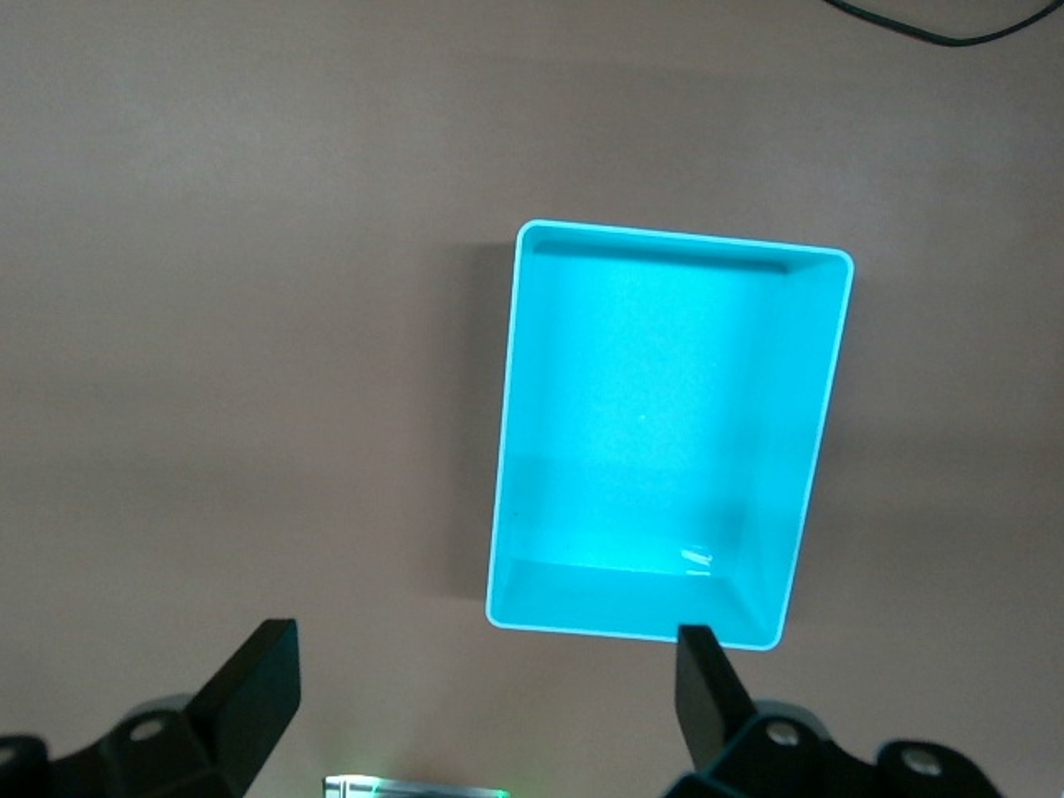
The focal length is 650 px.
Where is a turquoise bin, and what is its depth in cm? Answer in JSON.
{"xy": [670, 358], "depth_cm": 54.3}
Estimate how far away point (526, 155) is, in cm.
50.6
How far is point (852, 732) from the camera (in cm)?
61.2
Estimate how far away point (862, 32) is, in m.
0.484
